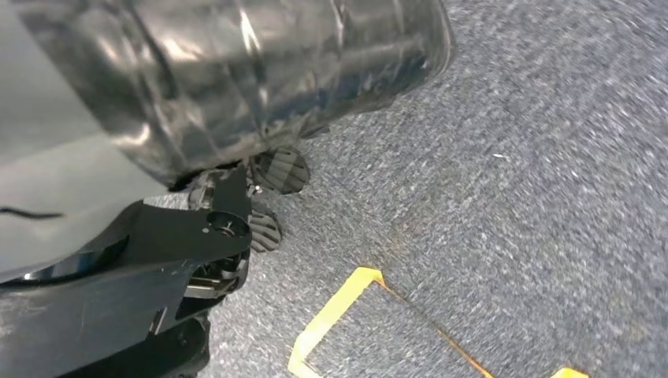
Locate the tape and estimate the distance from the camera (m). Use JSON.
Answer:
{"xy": [335, 320], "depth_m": 0.246}

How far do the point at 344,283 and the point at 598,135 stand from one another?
177mm

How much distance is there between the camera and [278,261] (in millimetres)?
242

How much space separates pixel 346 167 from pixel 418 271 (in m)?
0.084

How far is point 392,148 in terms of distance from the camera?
20.8 centimetres

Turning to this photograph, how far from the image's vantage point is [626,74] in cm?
17.8

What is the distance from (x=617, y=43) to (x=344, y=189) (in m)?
0.166

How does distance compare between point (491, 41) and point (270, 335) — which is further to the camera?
point (270, 335)

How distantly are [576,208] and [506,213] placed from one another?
0.128 ft

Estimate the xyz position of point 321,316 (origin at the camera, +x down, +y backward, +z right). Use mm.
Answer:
(95, -247, -10)

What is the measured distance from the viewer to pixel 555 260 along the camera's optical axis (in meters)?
0.209

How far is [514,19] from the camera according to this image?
18.0cm

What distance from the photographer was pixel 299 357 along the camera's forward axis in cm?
26.0

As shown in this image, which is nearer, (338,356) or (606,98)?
(606,98)

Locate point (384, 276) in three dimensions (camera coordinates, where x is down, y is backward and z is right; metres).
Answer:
(0.061, -0.231, 0.034)

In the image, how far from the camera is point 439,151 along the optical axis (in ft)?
0.670

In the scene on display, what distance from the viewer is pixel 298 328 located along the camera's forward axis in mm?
253
